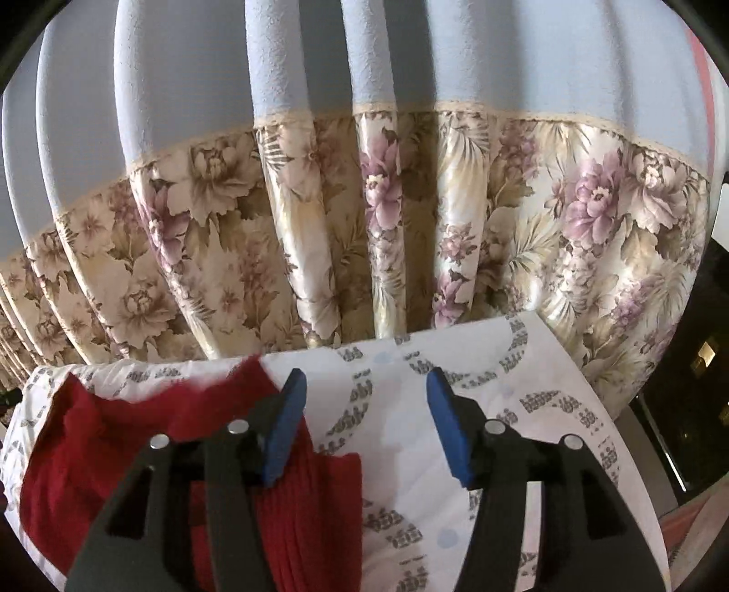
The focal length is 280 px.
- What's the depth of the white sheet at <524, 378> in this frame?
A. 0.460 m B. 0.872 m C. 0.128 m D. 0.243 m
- D
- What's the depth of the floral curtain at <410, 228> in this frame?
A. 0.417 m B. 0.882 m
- A
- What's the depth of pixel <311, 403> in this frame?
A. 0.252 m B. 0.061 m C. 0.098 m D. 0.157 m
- A
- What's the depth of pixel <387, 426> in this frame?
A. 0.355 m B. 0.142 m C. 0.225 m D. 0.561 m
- C
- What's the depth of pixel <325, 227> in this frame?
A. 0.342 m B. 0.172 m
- A
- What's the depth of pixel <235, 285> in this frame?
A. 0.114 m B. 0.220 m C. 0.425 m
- C
